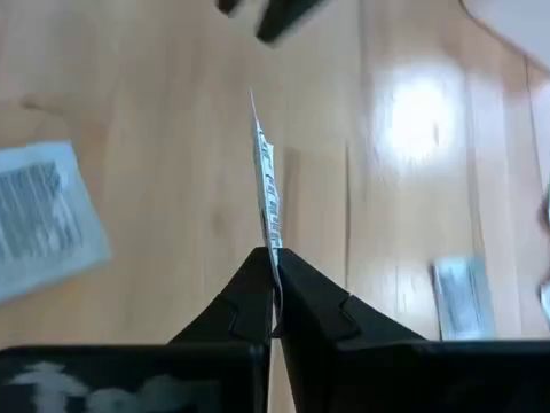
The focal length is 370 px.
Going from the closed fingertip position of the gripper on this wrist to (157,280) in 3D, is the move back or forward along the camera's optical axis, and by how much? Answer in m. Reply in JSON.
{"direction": "forward", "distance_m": 0.043}

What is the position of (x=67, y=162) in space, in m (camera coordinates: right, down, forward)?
(-0.080, -0.017, 0.139)

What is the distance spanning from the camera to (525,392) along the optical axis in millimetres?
38

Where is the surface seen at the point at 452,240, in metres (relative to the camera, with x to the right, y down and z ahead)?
(0.119, 0.023, 0.264)

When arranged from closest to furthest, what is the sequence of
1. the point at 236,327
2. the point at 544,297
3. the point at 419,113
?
the point at 236,327
the point at 419,113
the point at 544,297

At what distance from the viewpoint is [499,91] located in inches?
13.14

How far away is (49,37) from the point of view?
14.4 cm

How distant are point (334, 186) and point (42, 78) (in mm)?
149

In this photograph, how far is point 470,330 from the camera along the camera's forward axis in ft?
0.844

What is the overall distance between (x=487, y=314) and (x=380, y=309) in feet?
0.336

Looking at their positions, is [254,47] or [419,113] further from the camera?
[419,113]

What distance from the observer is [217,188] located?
0.572 ft

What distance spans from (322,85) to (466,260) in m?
0.157

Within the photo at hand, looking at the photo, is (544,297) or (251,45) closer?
(251,45)

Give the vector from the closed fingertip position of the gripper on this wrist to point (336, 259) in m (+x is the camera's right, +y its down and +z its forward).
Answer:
(0.031, 0.010, 0.097)

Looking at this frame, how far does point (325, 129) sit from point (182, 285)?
4.70 inches

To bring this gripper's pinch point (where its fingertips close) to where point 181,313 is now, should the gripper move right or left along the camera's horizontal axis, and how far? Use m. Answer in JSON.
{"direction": "left", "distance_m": 0.041}

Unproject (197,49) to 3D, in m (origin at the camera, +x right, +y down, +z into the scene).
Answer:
(-0.038, -0.076, 0.180)

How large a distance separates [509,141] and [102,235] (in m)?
0.328

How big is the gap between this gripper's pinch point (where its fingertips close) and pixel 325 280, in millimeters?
26

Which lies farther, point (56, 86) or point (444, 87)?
point (444, 87)

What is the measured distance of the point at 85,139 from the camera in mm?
145

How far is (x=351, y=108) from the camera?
0.232m

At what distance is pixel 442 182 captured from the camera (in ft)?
0.882

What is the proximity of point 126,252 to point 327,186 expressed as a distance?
4.45 inches

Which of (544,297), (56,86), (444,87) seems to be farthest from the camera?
(544,297)

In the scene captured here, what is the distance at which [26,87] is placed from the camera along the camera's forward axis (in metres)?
0.136
